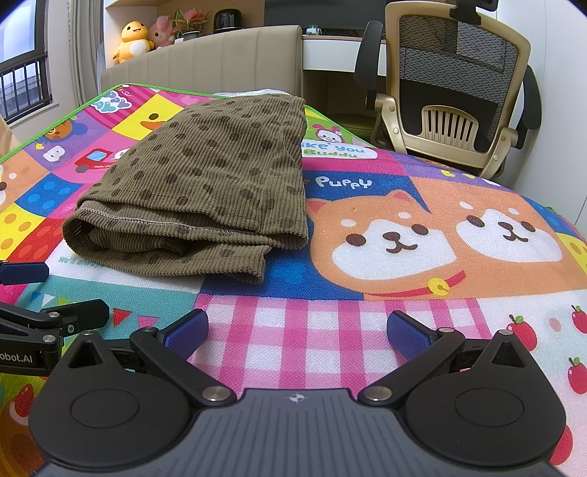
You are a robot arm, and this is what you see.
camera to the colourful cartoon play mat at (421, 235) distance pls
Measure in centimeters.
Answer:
Measured from the camera, the colourful cartoon play mat at (421, 235) is 21.6 centimeters away.
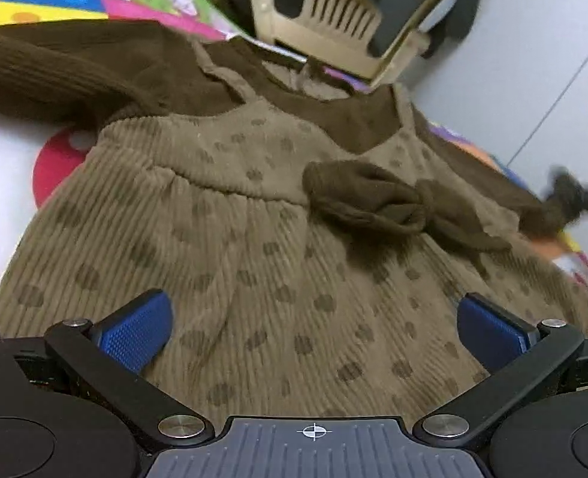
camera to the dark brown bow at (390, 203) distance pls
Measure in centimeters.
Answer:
Measured from the camera, the dark brown bow at (390, 203) is 24.1 centimeters away.
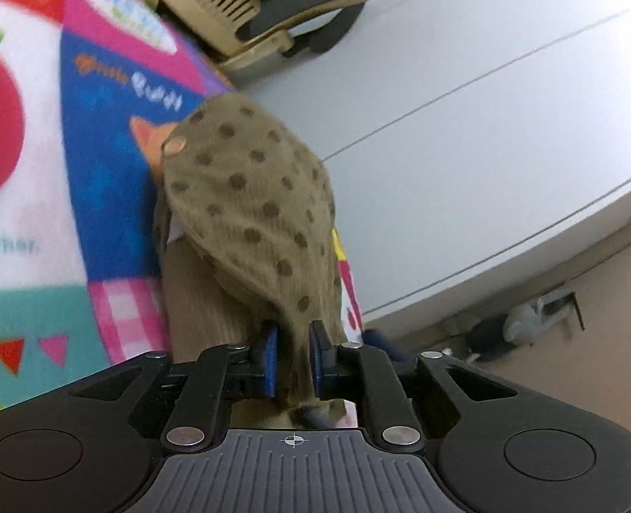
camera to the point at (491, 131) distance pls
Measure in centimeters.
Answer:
Measured from the camera, the point at (491, 131) is 66.5 centimeters away.
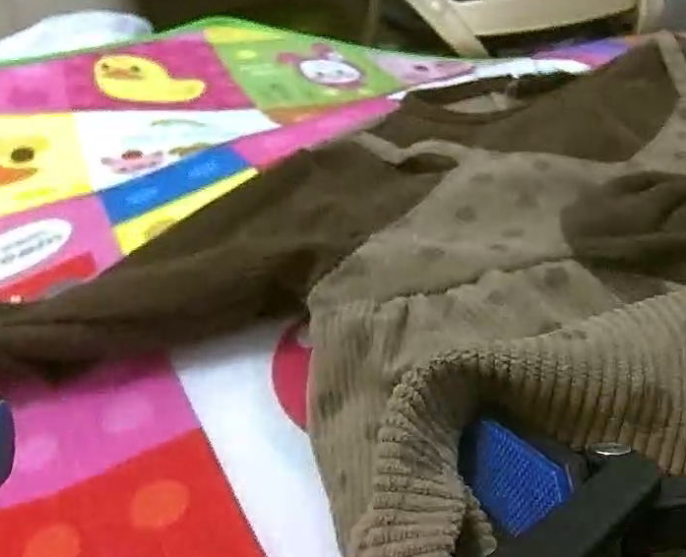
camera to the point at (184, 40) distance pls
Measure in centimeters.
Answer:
Measured from the camera, the point at (184, 40) is 85.4 centimeters away.
